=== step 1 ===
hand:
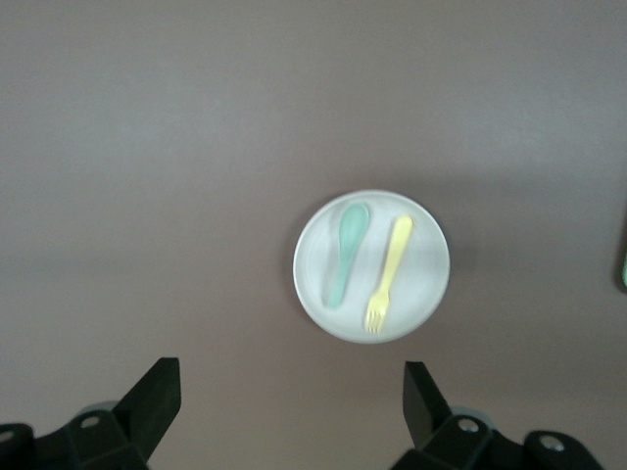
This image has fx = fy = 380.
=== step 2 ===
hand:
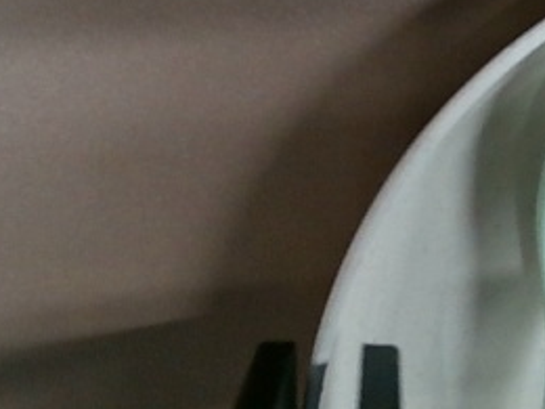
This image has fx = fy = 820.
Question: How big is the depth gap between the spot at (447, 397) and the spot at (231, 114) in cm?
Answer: 2.8

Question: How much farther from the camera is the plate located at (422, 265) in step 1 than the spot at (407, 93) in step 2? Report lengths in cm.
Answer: 33.3

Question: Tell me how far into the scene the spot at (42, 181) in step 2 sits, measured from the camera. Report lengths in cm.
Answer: 15.9

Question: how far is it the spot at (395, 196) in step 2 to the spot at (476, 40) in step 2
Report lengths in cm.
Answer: 4.6

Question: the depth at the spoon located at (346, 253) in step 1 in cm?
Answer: 49.1

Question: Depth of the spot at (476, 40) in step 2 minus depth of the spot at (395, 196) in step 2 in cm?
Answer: 2.3

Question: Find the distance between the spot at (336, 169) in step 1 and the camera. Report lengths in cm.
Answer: 47.9

